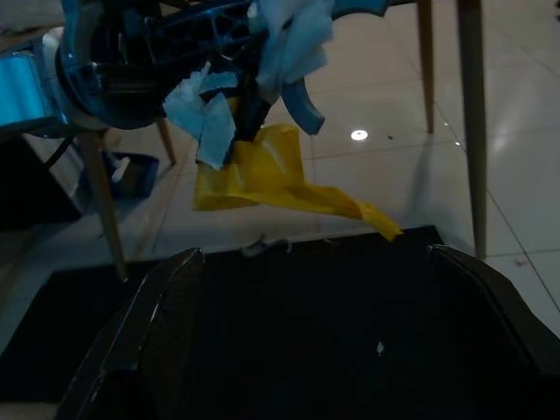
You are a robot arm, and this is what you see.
Prompt: Hey, which is nearer the camera, pixel (302, 30) or the yellow wrapper near (269, 179)?
A: pixel (302, 30) B: the yellow wrapper near (269, 179)
Response: A

Prompt: Need depth of pixel (110, 2) from the camera.
A: 16.4 centimetres B: 68.7 centimetres C: 26.5 centimetres D: 42.6 centimetres
Response: A

Prompt: What distance is pixel (290, 70) from the camera at?
A: 13.6 centimetres B: 7.2 centimetres
Response: A

